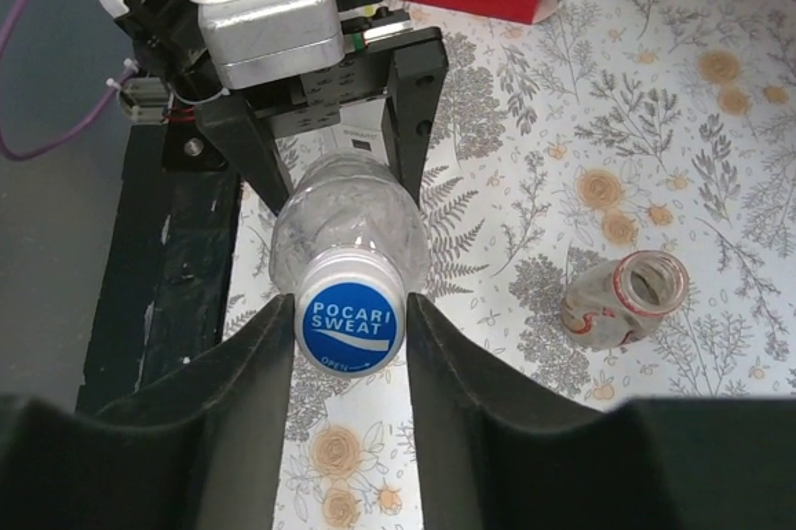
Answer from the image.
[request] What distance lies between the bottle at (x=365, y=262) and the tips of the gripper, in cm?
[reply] 1.3 cm
